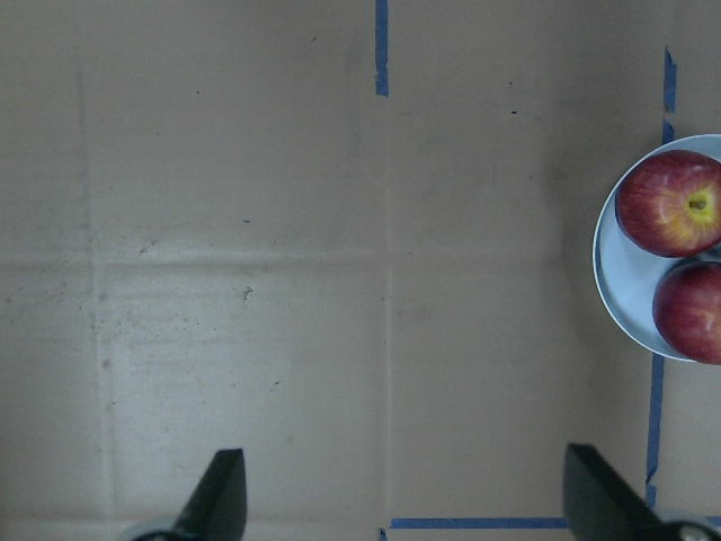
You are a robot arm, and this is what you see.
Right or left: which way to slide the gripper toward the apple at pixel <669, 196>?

right

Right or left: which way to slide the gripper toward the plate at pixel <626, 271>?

right

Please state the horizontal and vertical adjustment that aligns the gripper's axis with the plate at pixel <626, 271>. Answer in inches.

7.9 right, 1.2 up

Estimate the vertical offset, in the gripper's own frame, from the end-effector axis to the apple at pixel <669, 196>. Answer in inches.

3.5 up

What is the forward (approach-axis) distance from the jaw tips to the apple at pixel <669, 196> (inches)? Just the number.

8.3

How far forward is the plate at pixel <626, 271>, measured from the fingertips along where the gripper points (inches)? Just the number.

10.7

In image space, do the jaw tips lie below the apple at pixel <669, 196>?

yes

